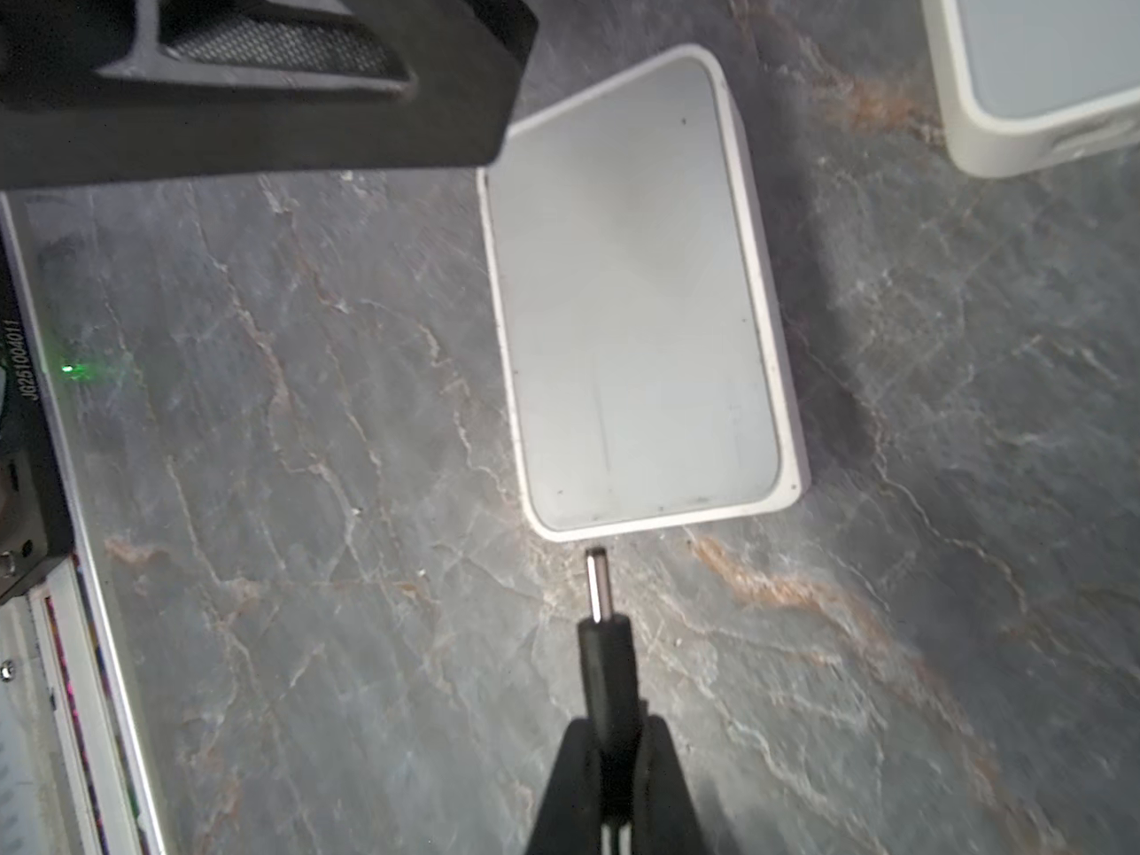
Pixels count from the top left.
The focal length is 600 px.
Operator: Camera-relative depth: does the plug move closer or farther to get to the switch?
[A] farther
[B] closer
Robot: A
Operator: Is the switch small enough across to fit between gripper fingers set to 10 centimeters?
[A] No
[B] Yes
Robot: B
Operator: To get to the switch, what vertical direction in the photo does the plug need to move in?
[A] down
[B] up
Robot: B
